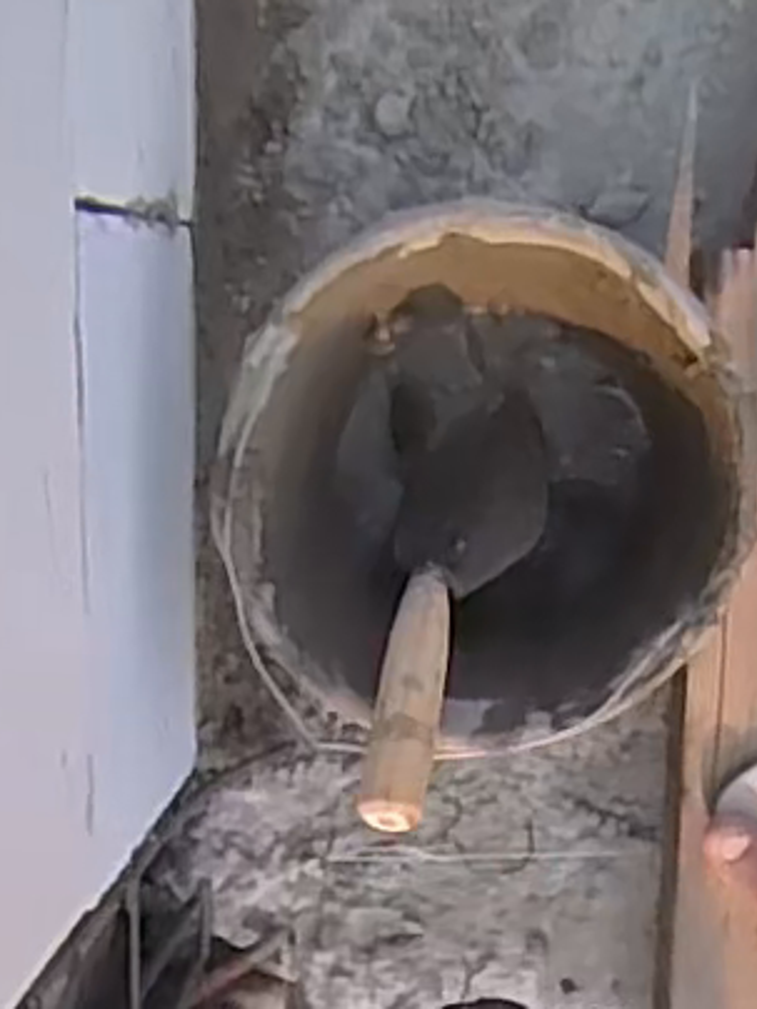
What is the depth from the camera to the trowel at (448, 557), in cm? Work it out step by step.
Edges: (531, 402), (357, 811)
True span parallel to the image plane ≈ 22.1 cm
Span in the image = √((531 − 357)² + (811 − 402)²) = 444 px
Focal length ≈ 1430 px
Depth = focal length × true span / span in the image = 1430 × 22.1 / 444 = 71.2 cm
